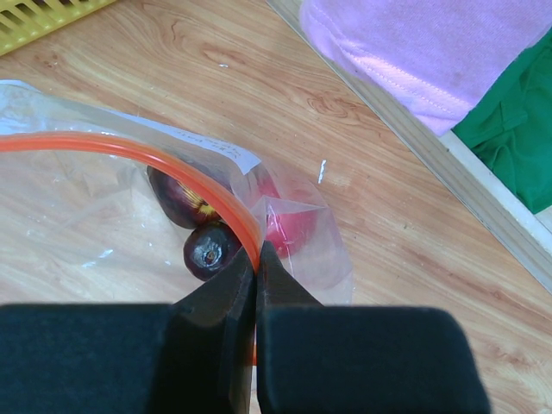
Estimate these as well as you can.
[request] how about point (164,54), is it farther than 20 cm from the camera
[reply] Yep
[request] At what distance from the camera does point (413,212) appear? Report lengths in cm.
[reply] 36.2 cm
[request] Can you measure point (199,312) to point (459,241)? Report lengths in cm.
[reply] 36.3 cm
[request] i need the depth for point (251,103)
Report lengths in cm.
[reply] 36.2 cm
